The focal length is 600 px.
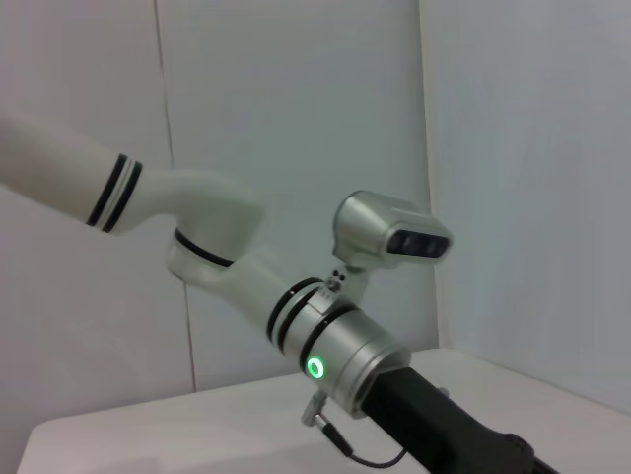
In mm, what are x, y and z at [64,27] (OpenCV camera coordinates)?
(-278, -228, 651)

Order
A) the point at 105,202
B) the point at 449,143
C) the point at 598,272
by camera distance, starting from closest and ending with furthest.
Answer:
1. the point at 105,202
2. the point at 598,272
3. the point at 449,143

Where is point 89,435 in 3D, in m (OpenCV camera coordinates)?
(-0.240, 0.203, 0.621)

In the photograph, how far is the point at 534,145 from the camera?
642 millimetres

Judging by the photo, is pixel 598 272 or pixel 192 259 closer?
pixel 192 259

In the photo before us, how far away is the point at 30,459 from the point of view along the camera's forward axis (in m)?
0.57

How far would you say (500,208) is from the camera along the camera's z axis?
69.7cm

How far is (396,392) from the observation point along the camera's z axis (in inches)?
13.24

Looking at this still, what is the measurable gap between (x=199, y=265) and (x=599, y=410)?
1.362ft

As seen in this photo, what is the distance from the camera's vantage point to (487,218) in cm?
72.0

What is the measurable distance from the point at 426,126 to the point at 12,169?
1.940ft

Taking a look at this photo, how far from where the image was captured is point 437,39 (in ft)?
2.59

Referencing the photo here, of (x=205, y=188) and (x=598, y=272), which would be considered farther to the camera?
(x=598, y=272)

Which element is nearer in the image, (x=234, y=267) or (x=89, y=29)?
(x=234, y=267)

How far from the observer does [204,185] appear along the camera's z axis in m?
0.40

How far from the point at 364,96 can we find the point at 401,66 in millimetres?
71

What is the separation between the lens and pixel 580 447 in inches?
20.06

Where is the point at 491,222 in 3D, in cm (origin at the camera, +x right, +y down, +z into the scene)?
(20.2, -1.9, 71.3)

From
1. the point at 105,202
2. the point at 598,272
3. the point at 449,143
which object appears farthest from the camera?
the point at 449,143

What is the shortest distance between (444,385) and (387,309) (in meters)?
0.18

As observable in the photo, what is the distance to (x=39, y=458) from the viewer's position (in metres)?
0.57

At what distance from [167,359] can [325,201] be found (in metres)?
0.28

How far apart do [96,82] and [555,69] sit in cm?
49.0
